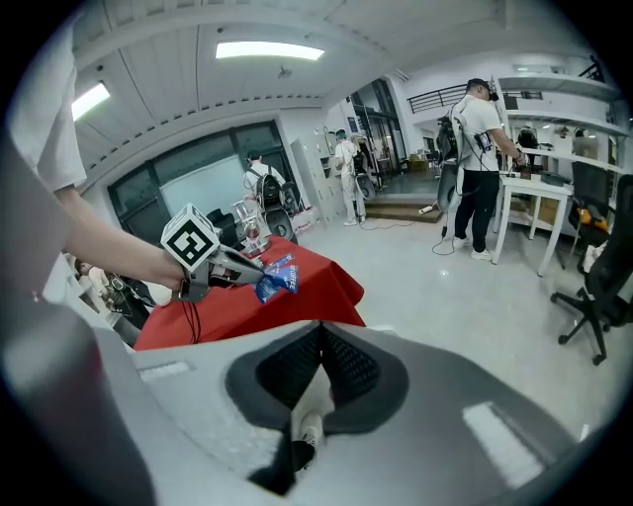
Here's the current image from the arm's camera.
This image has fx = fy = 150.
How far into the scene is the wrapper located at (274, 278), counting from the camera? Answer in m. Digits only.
0.30
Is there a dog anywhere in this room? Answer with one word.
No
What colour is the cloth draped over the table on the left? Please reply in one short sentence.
The cloth is red.
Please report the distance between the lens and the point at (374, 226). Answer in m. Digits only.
2.43
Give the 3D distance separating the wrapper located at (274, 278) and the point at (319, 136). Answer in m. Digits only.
3.21
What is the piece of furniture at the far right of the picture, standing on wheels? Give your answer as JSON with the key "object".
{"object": "office chair"}
